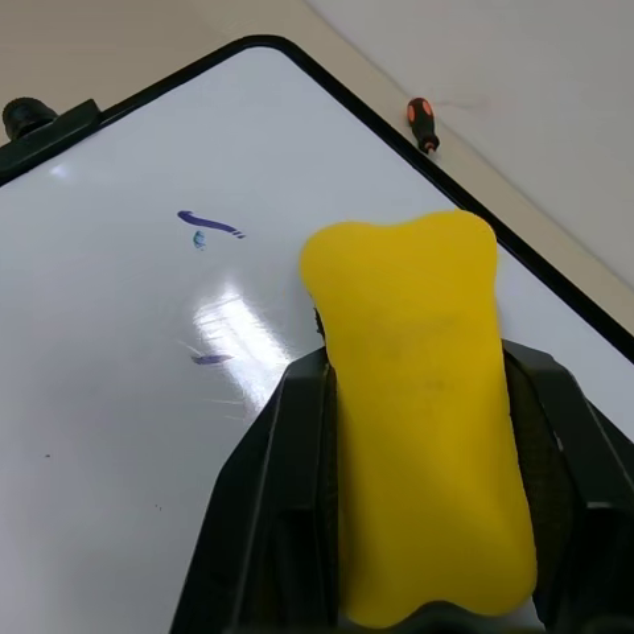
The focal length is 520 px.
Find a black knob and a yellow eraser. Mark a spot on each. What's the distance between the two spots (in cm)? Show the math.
Black knob: at (24, 112), depth ≈ 12.8 cm
Yellow eraser: at (436, 525), depth ≈ 7.6 cm
Offset across the image ≈ 12.5 cm
Depth offset = 12.8 - 7.6 = 5.2 cm
Straight-line distance = √(offset across the image² + depth offset²) = √(12.5² + 5.2²) = 13.5 cm
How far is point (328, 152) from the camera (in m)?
0.126
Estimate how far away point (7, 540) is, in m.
0.096
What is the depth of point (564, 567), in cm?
6.6
